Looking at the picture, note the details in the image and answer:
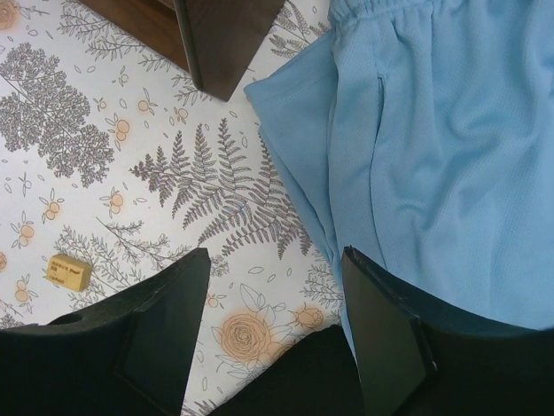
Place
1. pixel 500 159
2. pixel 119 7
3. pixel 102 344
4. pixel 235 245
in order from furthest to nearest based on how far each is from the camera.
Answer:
1. pixel 235 245
2. pixel 119 7
3. pixel 500 159
4. pixel 102 344

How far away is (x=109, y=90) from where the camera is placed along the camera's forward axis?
27.7 centimetres

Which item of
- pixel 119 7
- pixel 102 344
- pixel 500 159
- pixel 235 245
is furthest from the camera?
pixel 235 245

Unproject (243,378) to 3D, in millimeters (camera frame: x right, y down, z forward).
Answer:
(-28, 140, 285)

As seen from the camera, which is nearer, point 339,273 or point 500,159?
point 500,159

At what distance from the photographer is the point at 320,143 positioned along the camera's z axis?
24.1cm

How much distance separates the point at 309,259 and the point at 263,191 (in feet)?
0.20

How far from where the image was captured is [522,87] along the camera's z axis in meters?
0.19

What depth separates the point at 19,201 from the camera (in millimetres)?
303

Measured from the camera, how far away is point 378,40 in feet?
0.62

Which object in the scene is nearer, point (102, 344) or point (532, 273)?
point (102, 344)

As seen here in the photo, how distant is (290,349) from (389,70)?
205mm

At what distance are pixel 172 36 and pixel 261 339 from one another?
0.746 ft

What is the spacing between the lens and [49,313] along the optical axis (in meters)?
0.31

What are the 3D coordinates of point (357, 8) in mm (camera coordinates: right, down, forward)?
(45, -110, 191)

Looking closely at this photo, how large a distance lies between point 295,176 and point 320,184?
1.9 centimetres

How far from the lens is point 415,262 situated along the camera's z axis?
21.9cm

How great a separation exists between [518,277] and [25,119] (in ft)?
1.30

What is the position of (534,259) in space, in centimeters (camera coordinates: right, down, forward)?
(16.6, 3.3, 22.2)

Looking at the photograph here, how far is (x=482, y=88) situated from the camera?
19.8 centimetres

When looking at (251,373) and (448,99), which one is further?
(251,373)

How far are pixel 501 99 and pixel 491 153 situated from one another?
32 millimetres

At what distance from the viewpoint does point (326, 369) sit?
0.26 m
